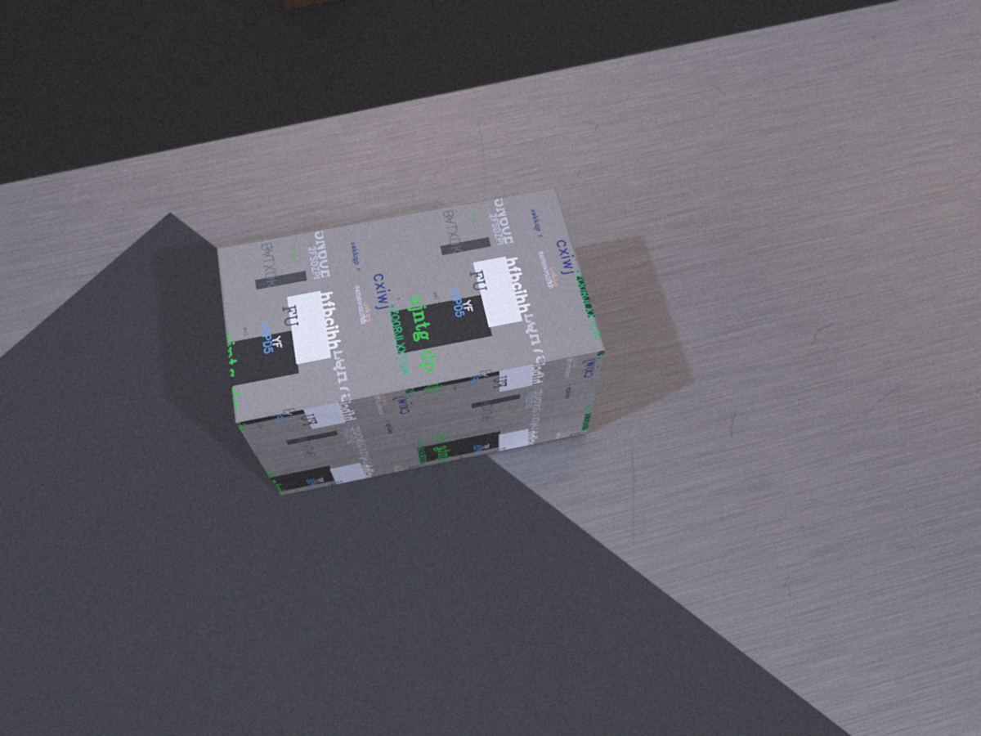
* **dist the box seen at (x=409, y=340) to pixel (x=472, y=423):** 4.7 centimeters
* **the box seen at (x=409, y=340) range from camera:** 32.4 centimeters
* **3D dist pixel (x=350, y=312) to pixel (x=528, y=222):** 7.1 centimeters
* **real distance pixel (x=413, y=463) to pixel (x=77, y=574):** 13.3 centimeters
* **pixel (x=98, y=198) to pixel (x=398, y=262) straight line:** 18.6 centimeters
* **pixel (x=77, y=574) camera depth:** 36.5 centimeters
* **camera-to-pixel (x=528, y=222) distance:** 34.5 centimeters
